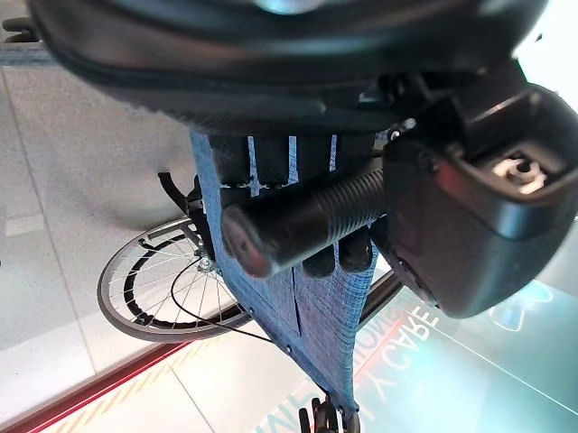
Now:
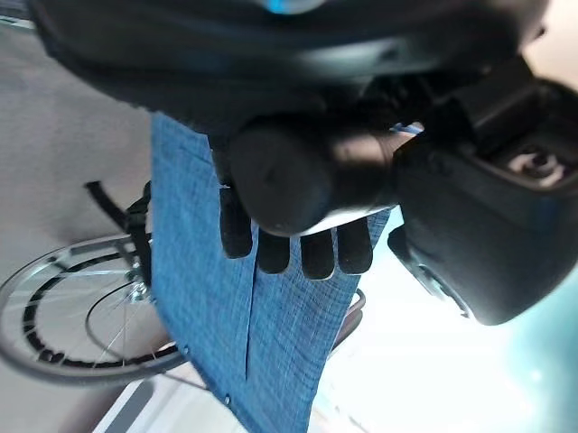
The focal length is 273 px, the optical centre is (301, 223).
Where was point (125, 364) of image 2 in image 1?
[204, 323]
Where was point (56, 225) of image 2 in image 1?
[131, 217]
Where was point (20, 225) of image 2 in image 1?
[104, 221]
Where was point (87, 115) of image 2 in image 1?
[135, 118]
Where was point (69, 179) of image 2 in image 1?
[133, 176]
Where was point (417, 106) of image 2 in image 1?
on the gripper
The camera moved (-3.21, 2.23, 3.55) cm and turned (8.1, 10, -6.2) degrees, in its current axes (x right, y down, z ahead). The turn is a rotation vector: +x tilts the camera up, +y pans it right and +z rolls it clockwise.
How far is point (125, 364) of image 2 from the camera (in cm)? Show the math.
In image 1: (204, 323)
Lens distortion: small
With the camera's turn undone = (204, 323) rotated by (-8.1, -10, 6.2) degrees = (123, 365)
Disparity in x = 123 − 125 = -2 px, too small to triangulate
Estimated depth ≈ 46.9 cm
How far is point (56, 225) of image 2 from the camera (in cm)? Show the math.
In image 1: (131, 217)
Lens distortion: small
With the camera's turn undone = (131, 217) rotated by (-8.1, -10, 6.2) degrees = (55, 234)
Disparity in y = 234 − 225 = 9 px, too small to triangulate
Estimated depth ≈ 68.7 cm
